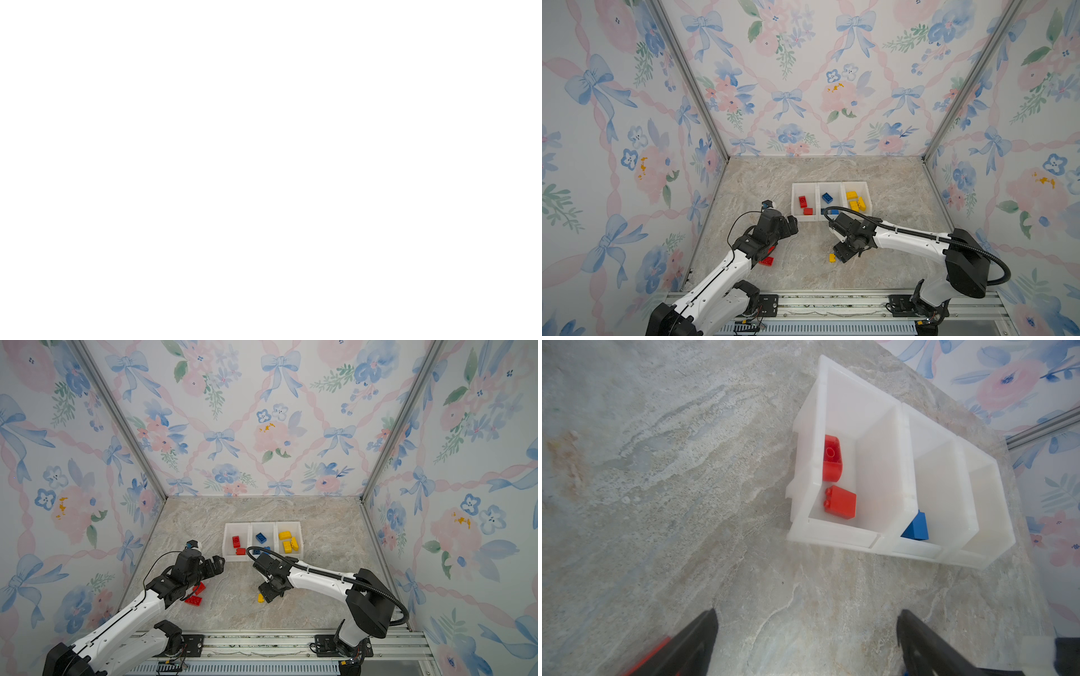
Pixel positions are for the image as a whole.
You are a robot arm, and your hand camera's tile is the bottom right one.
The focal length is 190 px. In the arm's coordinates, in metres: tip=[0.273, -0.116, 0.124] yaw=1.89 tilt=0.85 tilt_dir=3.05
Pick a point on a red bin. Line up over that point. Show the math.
Red bin: at (832, 538)
Going straight down, the gripper lands at: (758, 597)
Offset right in the image ≈ 0.069 m
Offset up in the image ≈ 0.056 m
Image right, in the arm's axes = (cos(yaw), sin(yaw)) = (cos(1.89), sin(1.89)) = (-0.314, 0.949)
Image up, in the arm's axes = (-sin(yaw), cos(yaw)) = (-0.949, -0.314)
Move = offset right × image right + offset up × image up = 0.069 × (-0.314, 0.949) + 0.056 × (-0.949, -0.314) = (-0.075, 0.048) m
New position = tip + move = (0.273, -0.116) + (-0.075, 0.048) = (0.198, -0.068) m
Length of the move = √((-0.075)² + 0.048²) = 0.089 m
Lined up before the move (within 0.02 m)? 0.089 ≥ 0.02, so no
